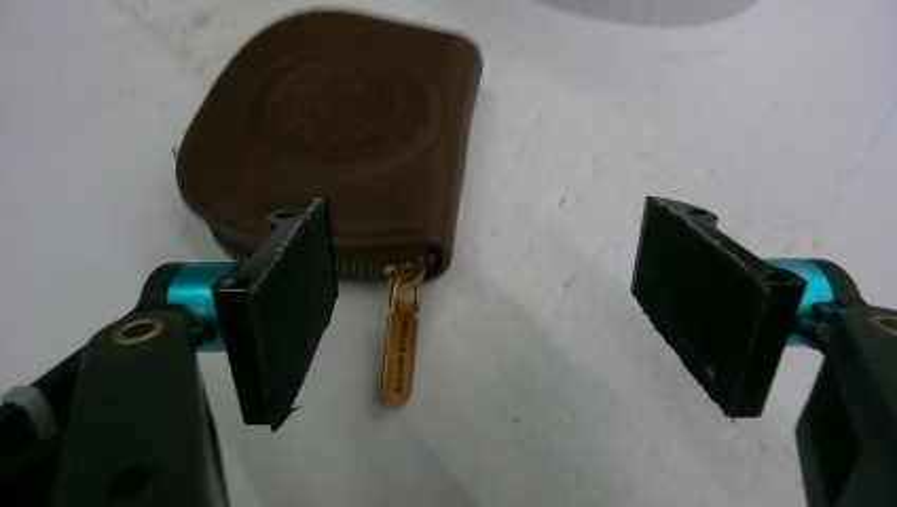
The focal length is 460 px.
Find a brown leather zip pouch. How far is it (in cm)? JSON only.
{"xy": [331, 121], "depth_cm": 13.8}
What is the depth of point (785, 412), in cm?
12.3
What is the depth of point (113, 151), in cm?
16.8
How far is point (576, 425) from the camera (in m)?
0.120
